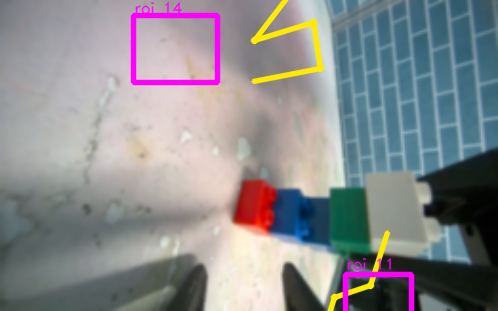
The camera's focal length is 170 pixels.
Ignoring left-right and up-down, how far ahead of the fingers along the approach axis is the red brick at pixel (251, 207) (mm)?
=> 31 millimeters
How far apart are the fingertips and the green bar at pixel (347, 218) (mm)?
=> 64 millimeters
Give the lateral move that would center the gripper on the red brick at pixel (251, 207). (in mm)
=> right by 5 millimeters
